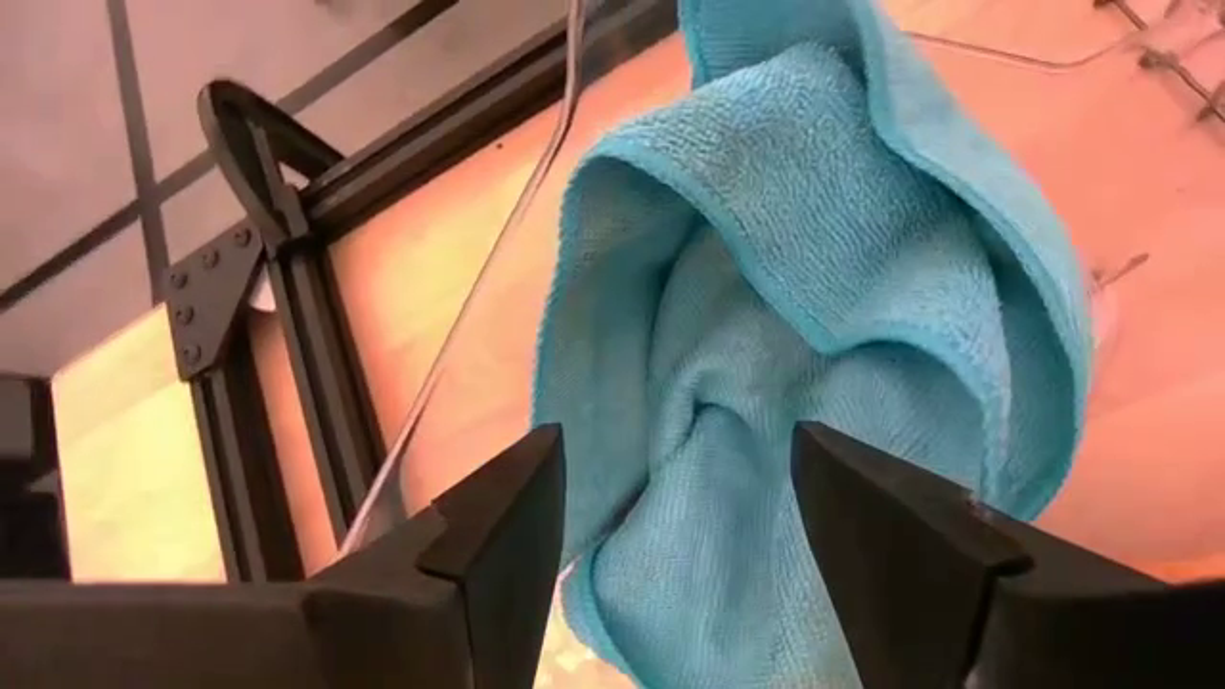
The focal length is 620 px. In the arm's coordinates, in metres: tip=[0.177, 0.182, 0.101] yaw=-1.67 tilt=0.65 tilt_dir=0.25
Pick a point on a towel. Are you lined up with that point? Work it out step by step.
Towel: pixel (818, 270)
Where the gripper would land if it went straight down: (734, 485)
Gap right in the image ~ 0.029 m
Gap up in the image ~ 0.047 m
Image right, in the arm's axes = (cos(yaw), sin(yaw)) = (cos(-1.67), sin(-1.67)) = (-0.099, -0.995)
Image up, in the arm's axes = (-sin(yaw), cos(yaw)) = (0.995, -0.099)
Move = gap right * image right + gap up * image up = 0.029 * (-0.099, -0.995) + 0.047 * (0.995, -0.099) = (0.044, -0.034) m
Target = tip + move = (0.177, 0.182) + (0.044, -0.034) = (0.221, 0.148) m
Length of the move = sqrt(0.044**2 + (-0.034)**2) = 0.056 m
Lined up (within 0.02 m)? 0.056 >= 0.02, so no
